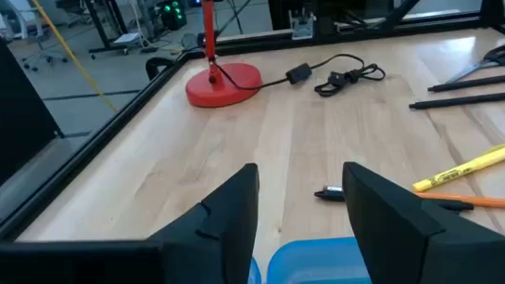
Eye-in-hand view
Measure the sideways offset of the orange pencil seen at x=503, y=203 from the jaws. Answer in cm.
Should be 20.6 cm right.

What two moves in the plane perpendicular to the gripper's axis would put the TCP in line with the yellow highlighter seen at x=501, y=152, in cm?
It's 23.8 cm right and 8.6 cm down.

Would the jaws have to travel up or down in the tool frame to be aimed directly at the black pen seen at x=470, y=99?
Go down.

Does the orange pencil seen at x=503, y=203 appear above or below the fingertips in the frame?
In the frame, the orange pencil seen at x=503, y=203 is below the fingertips.

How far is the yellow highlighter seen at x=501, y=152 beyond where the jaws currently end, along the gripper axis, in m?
It's 0.193 m.

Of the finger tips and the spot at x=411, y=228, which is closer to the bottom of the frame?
The spot at x=411, y=228 is closer to the bottom edge than the finger tips.

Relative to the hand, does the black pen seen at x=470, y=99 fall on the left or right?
Right for the black pen seen at x=470, y=99.

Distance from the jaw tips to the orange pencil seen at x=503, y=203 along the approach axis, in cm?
About 13.6 cm along the axis.

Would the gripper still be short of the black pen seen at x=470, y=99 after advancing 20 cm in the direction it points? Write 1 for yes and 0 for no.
1

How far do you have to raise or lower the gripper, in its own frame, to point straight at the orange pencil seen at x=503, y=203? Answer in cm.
It's 11.1 cm down in the gripper's frame.

